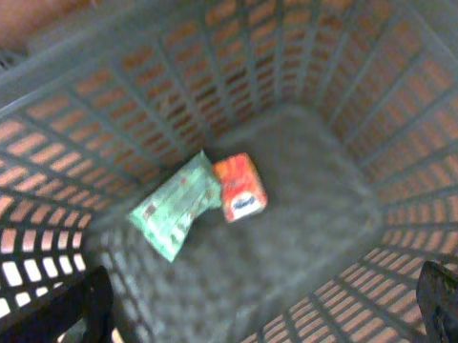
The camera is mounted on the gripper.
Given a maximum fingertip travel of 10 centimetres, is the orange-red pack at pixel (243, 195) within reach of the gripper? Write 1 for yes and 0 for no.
0
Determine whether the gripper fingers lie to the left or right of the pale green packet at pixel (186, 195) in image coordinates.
Right
